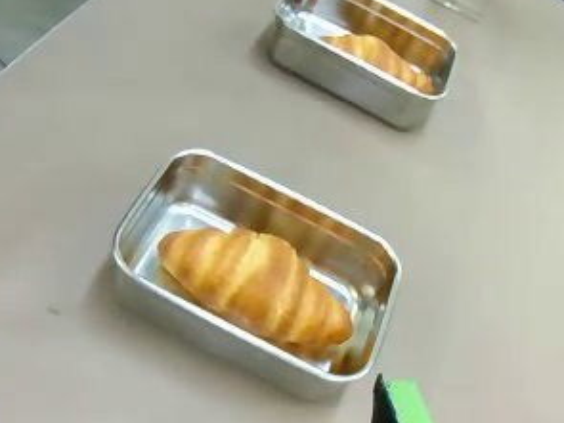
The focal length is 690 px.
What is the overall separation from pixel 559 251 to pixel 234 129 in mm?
337

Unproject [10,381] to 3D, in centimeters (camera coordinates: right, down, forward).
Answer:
(-16.6, 10.7, 39.9)

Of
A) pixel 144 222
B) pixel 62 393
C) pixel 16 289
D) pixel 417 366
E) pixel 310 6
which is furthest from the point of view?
pixel 310 6

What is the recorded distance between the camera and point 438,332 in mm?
538

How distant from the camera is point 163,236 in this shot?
0.497 meters

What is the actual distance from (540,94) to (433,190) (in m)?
0.283

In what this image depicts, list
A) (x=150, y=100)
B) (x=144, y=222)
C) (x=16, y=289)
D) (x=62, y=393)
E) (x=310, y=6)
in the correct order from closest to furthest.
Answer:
(x=62, y=393), (x=16, y=289), (x=144, y=222), (x=150, y=100), (x=310, y=6)

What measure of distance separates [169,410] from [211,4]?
1.460 ft

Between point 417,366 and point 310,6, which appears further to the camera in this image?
point 310,6

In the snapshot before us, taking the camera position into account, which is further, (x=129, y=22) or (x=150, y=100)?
(x=129, y=22)

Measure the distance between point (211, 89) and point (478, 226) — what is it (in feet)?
0.907

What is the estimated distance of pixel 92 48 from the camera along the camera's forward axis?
1.994 ft

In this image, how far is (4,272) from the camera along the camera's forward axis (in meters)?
0.444

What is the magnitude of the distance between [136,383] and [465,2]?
2.292 ft

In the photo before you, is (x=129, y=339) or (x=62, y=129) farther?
(x=62, y=129)

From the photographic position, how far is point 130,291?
44.0cm

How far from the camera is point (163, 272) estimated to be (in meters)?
0.484

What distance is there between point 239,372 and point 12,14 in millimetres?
1848

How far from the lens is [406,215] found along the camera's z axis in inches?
23.81

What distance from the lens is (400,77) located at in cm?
67.0

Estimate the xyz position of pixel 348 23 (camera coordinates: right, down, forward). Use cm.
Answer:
(7.5, -19.9, 72.6)

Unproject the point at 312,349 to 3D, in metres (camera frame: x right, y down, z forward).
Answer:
(0.022, 0.093, 0.468)

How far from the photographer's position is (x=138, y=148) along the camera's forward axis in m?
0.551
